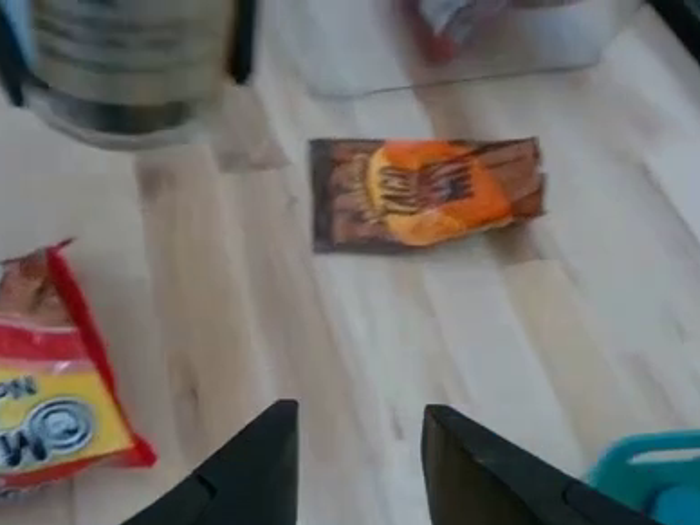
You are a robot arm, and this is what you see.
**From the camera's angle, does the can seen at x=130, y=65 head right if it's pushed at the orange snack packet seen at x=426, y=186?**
yes

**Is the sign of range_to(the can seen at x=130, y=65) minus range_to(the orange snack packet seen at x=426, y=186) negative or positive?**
negative

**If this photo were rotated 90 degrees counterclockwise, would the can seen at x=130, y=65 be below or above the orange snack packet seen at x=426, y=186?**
below

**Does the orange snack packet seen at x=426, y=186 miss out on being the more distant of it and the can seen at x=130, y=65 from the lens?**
no

